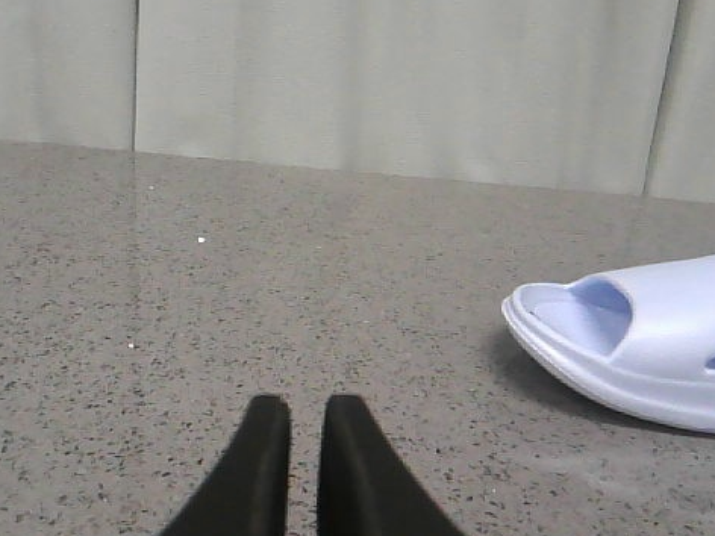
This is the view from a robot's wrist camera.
from the fingertips, is the slipper @ (674, 342) under 10 cm away no
